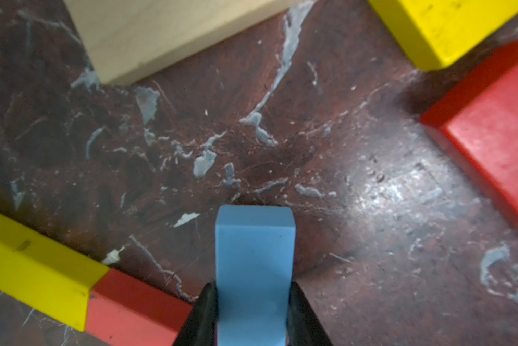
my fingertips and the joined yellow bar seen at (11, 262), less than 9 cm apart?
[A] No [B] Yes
A
